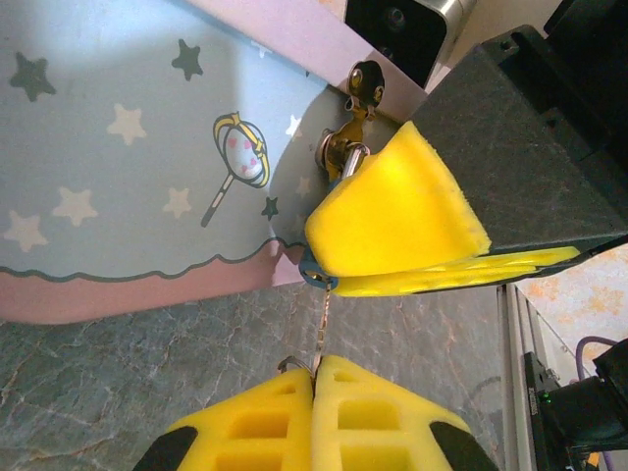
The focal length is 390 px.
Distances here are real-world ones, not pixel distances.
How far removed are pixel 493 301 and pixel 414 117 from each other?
1.679 feet

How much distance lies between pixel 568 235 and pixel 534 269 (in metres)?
0.03

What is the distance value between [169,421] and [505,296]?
61.6 cm

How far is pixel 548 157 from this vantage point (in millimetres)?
88

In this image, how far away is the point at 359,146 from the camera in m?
0.11

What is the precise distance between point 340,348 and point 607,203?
0.602 ft

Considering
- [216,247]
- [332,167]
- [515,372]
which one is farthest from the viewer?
[515,372]

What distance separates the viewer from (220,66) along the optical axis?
0.08 metres

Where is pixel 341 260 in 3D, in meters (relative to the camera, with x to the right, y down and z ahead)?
(0.008, 0.006, 0.089)

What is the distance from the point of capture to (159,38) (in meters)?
0.07

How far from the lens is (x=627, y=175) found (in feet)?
0.31

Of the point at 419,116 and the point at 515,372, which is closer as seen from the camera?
the point at 419,116

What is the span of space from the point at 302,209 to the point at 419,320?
0.27m

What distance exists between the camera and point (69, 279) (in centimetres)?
6.6

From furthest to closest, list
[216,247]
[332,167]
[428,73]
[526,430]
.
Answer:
[526,430] → [428,73] → [332,167] → [216,247]

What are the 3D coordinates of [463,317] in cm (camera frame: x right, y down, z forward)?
(17.0, 8.9, 42.2)

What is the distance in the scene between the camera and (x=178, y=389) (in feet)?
0.51

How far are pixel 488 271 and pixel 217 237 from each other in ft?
0.25

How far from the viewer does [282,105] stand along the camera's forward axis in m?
0.09

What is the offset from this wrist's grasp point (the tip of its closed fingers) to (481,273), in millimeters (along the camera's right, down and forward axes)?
(48, -24, 16)

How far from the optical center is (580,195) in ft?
0.28

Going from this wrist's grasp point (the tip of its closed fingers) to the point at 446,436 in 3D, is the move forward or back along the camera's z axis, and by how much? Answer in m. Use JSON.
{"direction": "back", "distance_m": 0.034}

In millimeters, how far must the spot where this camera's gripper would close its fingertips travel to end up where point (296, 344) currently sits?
129

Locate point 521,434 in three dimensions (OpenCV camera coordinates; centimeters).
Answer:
(19.7, 18.3, 35.4)

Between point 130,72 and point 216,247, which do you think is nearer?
point 130,72

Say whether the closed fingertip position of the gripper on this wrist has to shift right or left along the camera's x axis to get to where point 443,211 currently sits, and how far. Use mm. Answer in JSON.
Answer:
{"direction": "right", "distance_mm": 28}

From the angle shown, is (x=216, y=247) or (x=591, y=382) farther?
(x=591, y=382)
